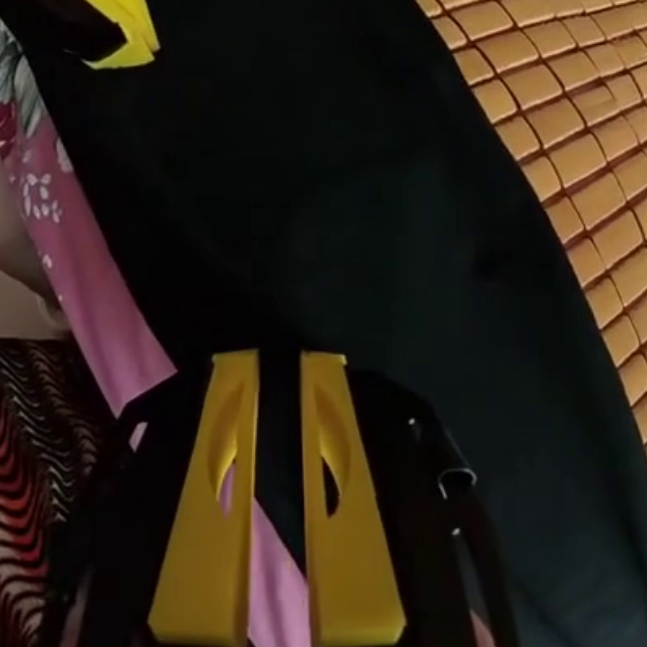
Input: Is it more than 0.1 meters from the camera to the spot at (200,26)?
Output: Yes.
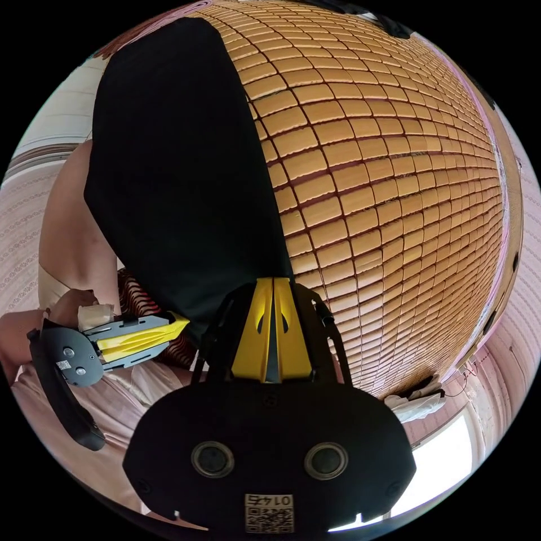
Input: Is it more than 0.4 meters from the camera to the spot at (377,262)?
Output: No.
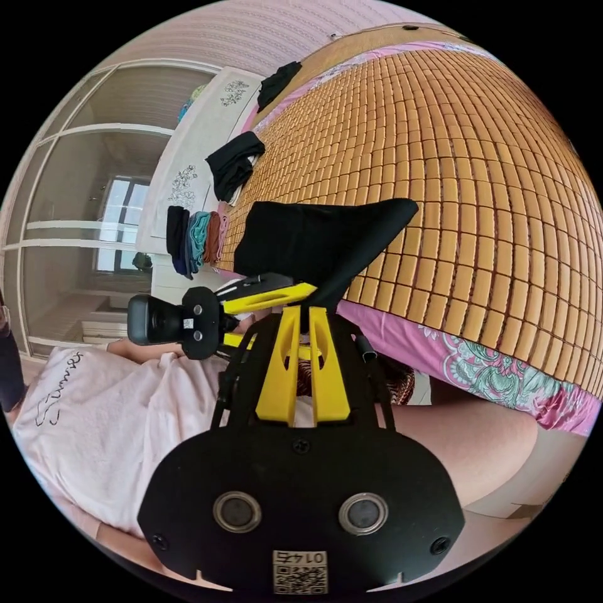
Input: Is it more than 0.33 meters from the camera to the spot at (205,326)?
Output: No.
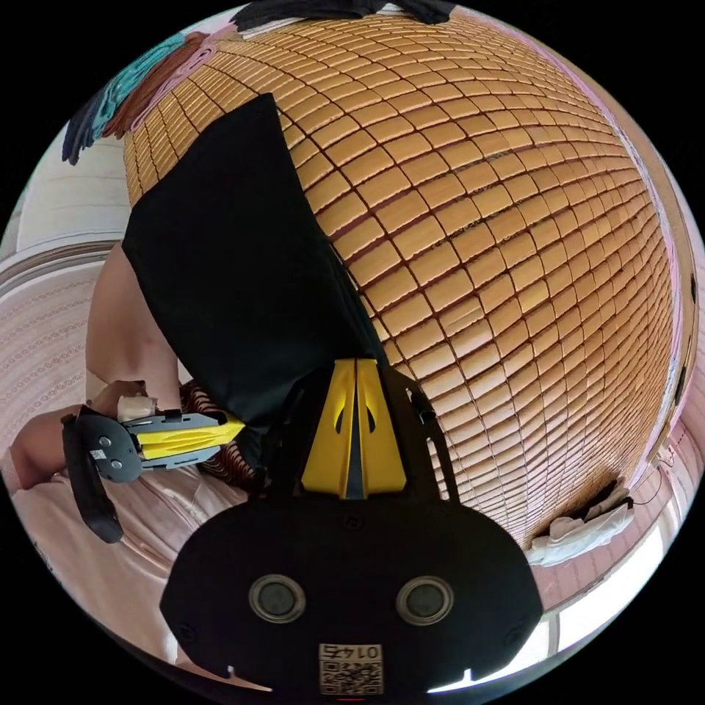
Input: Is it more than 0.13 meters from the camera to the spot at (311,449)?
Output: No.
